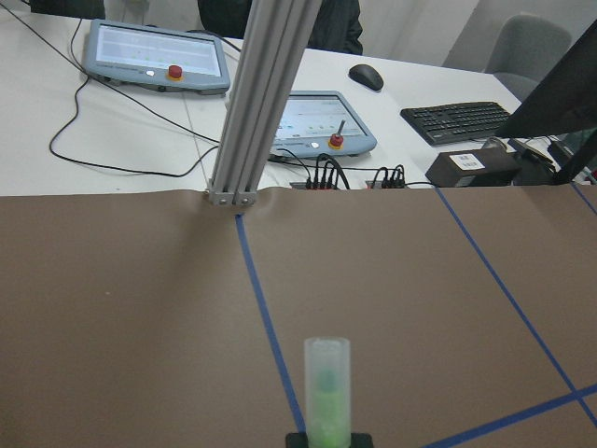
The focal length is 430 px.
Input: How far off is the surface at (x=83, y=105) from the surface at (x=424, y=374), in inches?
Output: About 30.3 inches.
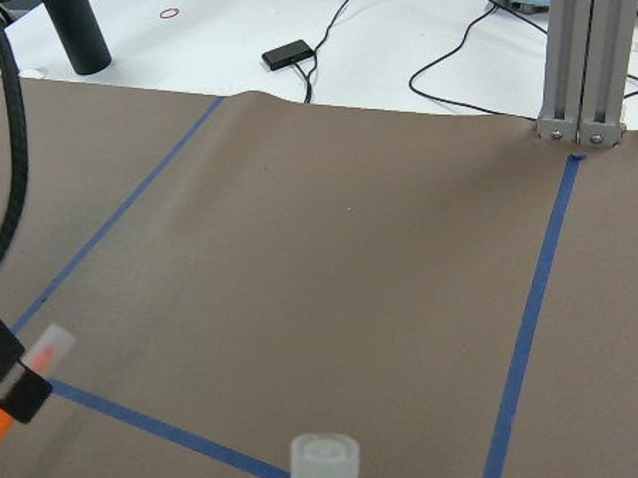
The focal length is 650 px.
Input: How far off is the surface at (x=78, y=386) from the surface at (x=589, y=321), in inches?
Output: About 14.9 inches.
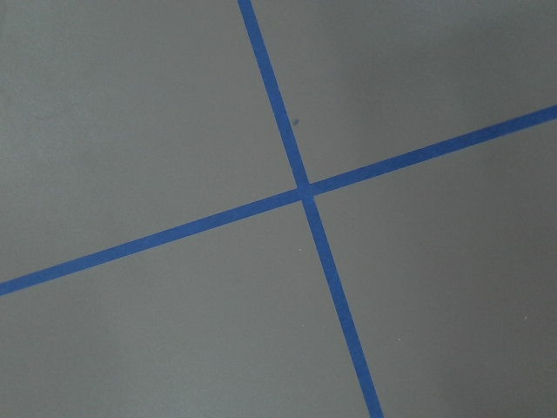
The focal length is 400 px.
Input: How far off is the surface at (x=90, y=171) from the surface at (x=25, y=197), in inches?
Output: About 2.4 inches.
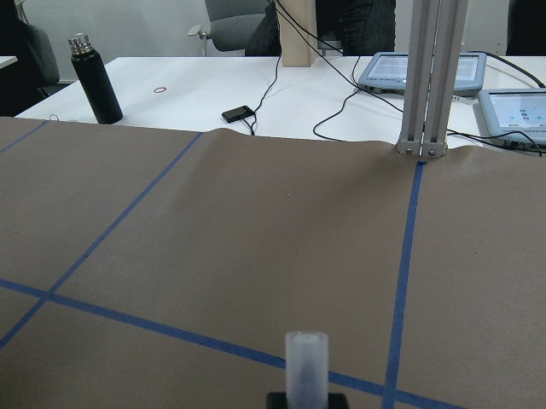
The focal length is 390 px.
Input: How far off is the surface at (x=426, y=330) from the surface at (x=408, y=294), in inches?
Output: About 1.7 inches.
